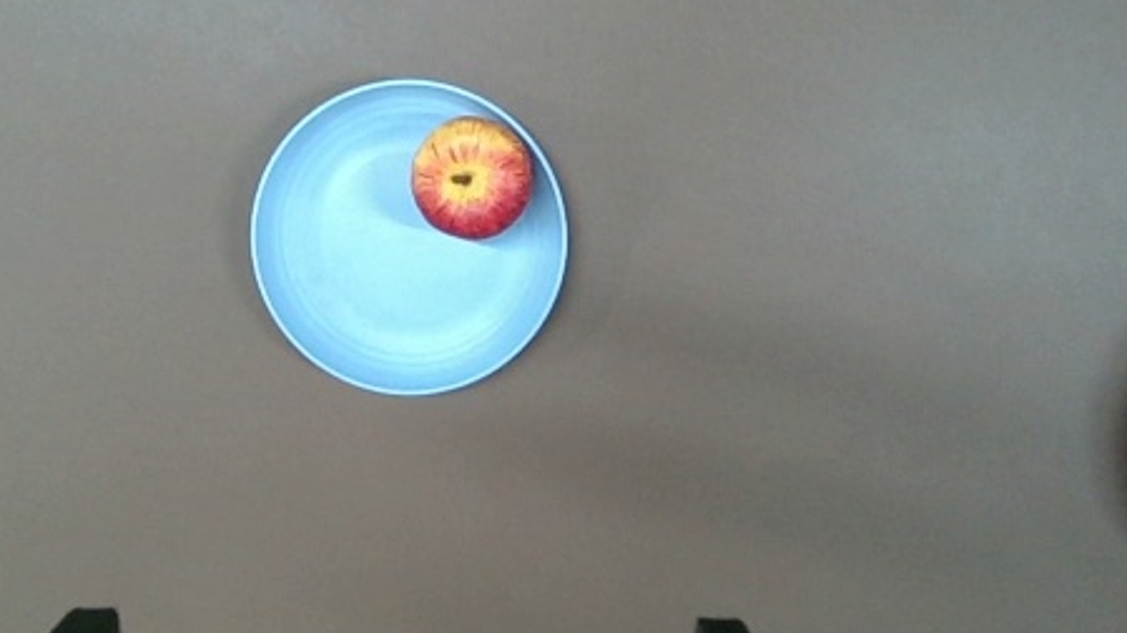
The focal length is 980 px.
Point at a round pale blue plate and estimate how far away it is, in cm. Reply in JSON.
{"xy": [397, 307], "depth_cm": 64.1}
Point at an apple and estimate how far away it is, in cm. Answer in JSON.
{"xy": [475, 164], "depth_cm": 56.5}
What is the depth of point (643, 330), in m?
0.648
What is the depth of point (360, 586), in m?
0.682
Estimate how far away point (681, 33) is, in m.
0.613
